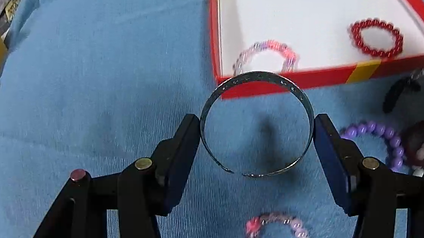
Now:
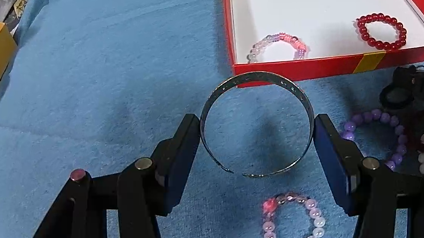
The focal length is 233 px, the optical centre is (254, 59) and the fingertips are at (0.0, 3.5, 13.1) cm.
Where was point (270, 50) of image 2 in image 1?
[258, 59]
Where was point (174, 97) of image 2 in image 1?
[157, 109]
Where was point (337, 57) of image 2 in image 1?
[329, 66]
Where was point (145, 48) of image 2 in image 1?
[130, 56]
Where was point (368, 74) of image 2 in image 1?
[362, 84]
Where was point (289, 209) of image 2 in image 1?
[273, 229]
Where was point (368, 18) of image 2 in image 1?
[363, 23]
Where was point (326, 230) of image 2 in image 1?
out of view
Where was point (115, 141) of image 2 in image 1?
[98, 153]
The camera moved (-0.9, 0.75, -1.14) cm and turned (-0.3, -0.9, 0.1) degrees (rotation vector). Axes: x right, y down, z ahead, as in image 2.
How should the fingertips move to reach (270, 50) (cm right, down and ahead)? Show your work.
In image 1: (258, 59)
Lens distortion: small
Corrected for the turn = (258, 59) rotated by (0.3, 0.9, -0.1) degrees = (262, 58)
Shift in x = 262 - 270 = -8 px, too small to triangulate
Depth: about 22.9 cm
Right of the camera = (x - centre x) * depth / focal length = (270 - 254) * 22.9 / 233 = 1.6 cm
Down from the camera = (y - centre y) * depth / focal length = (50 - 59) * 22.9 / 233 = -0.9 cm
Offset = (right, down, depth) - fingertips = (1.6, -0.9, 22.9) - (0.0, 3.5, 13.1) = (1.6, -4.4, 9.8) cm
Between the fingers? no
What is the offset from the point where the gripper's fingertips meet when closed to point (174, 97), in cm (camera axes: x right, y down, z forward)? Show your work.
In image 1: (157, 109)
Lens distortion: too large to triangulate
Depth: about 19.7 cm
Right of the camera: about -7.1 cm
Down from the camera: about 3.4 cm
Offset = (right, down, depth) - fingertips = (-7.1, 3.4, 19.7) - (0.0, 3.5, 13.1) = (-7.1, -0.1, 6.6) cm
Between the fingers? no
